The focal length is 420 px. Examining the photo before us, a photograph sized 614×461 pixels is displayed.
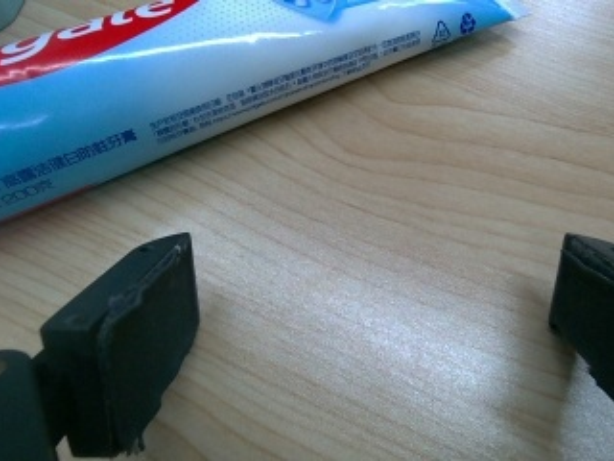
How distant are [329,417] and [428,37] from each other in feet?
0.375

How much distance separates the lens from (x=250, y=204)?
0.392 ft

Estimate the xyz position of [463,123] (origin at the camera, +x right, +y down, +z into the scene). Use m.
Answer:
(0.049, -0.033, 0.127)

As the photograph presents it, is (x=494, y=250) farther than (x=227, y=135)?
No

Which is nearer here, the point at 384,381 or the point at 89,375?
the point at 89,375

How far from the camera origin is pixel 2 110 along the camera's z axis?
0.097 m

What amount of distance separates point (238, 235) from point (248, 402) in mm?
43

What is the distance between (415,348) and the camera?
0.098 meters

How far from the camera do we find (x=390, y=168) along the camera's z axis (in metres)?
0.122

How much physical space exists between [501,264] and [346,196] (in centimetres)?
4.5

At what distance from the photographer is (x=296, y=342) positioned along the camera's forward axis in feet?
0.331

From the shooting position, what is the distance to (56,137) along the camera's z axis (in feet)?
0.331

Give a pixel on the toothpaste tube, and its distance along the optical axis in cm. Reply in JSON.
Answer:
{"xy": [171, 77], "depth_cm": 10.7}

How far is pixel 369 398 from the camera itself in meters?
0.094

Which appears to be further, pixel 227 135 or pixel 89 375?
pixel 227 135

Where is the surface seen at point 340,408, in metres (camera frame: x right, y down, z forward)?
(0.008, 0.040, 0.093)

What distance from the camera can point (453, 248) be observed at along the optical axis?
10.9cm

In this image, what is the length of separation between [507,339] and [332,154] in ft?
0.228
